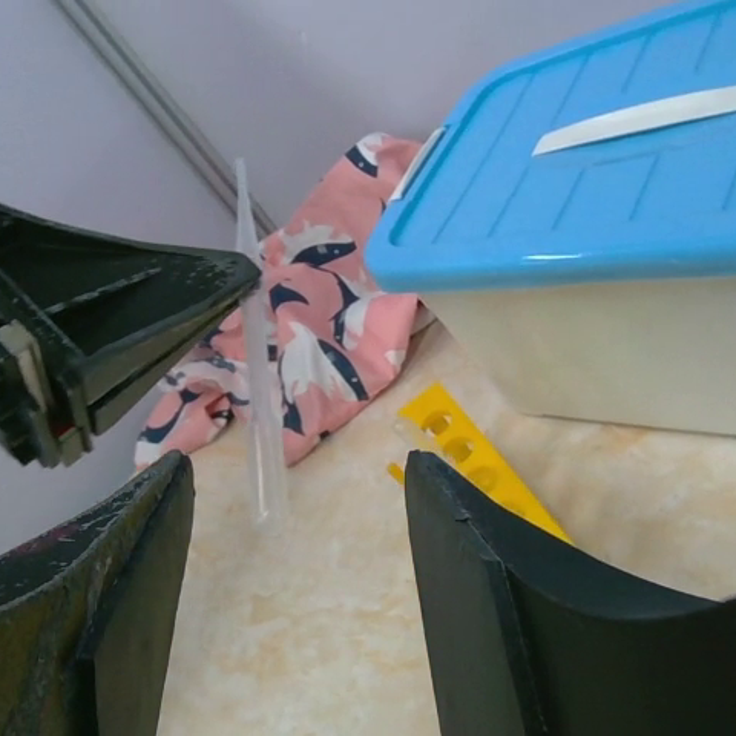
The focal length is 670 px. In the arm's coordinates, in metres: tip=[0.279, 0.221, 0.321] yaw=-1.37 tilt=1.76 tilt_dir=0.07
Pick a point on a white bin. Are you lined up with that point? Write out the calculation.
White bin: pixel (675, 229)
Spot straight below the gripper: (513, 688)
Error right in the picture: about 0.129 m
Error up in the picture: about 0.173 m
Picture right, in the arm's axes = (cos(yaw), sin(yaw)) = (cos(-1.37), sin(-1.37)) = (0.199, -0.980)
Picture up, in the arm's axes = (-sin(yaw), cos(yaw)) = (0.980, 0.199)
Move = error right * picture right + error up * picture up = 0.129 * (0.199, -0.980) + 0.173 * (0.980, 0.199) = (0.195, -0.092) m
Goal = tip + move = (0.279, 0.221) + (0.195, -0.092) = (0.474, 0.129) m
Length of the move = sqrt(0.195^2 + (-0.092)^2) = 0.216 m
Lined up (within 0.02 m)? 0.216 >= 0.02, so no
